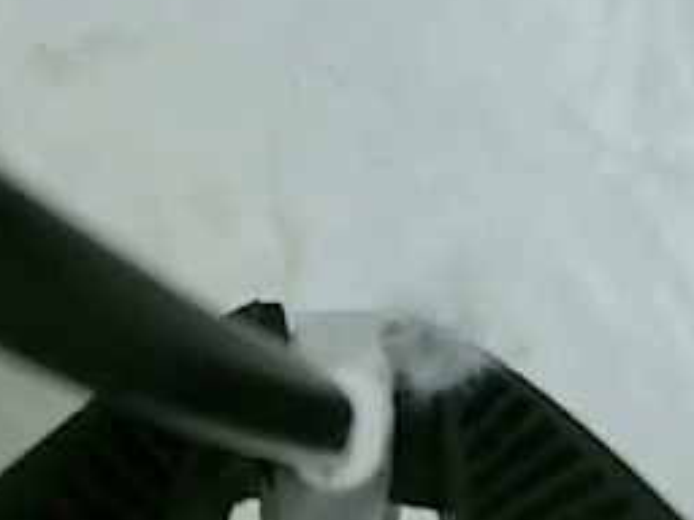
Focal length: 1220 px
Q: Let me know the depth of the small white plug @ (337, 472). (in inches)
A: 4.7in
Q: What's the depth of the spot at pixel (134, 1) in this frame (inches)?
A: 10.3in
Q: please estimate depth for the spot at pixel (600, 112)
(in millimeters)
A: 246mm
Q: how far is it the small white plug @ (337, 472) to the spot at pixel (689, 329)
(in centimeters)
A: 13.0cm
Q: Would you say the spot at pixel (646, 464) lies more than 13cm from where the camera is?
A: Yes
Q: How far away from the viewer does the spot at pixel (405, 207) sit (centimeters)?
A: 24.4cm
